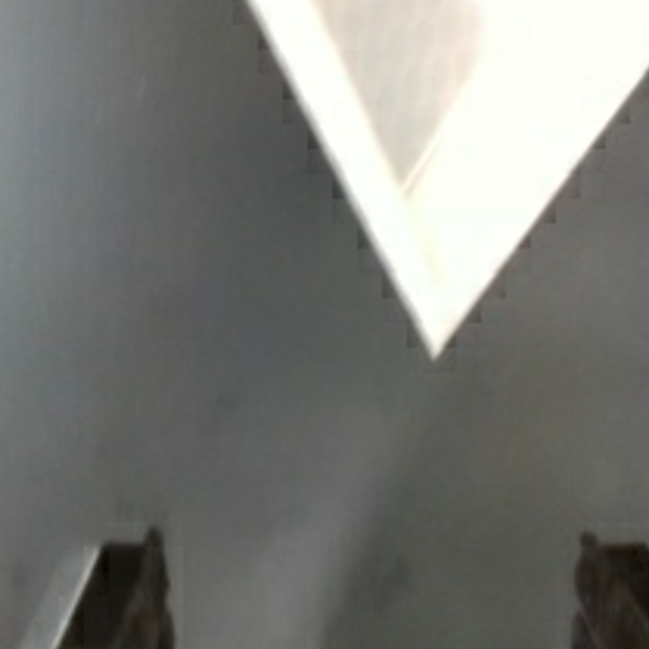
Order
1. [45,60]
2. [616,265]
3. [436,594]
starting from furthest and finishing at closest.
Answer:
[436,594], [616,265], [45,60]

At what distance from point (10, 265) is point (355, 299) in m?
0.09

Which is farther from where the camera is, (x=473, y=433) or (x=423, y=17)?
(x=473, y=433)

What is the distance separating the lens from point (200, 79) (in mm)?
122

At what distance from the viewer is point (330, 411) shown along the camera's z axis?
5.88 inches

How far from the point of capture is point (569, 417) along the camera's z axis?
155mm

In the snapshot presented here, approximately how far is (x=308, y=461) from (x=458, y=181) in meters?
0.07

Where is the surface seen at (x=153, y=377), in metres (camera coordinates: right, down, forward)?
(-0.049, 0.009, 0.142)

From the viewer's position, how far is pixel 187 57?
0.12 meters

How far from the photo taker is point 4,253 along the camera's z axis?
0.13 metres

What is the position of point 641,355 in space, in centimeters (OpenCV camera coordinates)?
(9.9, 0.5, 15.1)

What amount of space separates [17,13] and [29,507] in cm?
8.2

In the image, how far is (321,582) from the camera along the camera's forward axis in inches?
6.53

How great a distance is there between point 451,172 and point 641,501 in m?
0.10

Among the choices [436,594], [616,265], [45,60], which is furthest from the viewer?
[436,594]

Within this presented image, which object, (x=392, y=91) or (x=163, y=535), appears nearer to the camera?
(x=392, y=91)

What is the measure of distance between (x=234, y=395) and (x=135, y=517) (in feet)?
0.13

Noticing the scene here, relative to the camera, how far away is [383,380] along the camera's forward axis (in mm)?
148

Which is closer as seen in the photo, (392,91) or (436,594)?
(392,91)

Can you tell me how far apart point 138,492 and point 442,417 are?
9.5 centimetres

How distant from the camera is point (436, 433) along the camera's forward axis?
15.4 cm

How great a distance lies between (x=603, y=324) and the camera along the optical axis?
147 mm

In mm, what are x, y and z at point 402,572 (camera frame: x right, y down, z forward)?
(26, 48, 167)
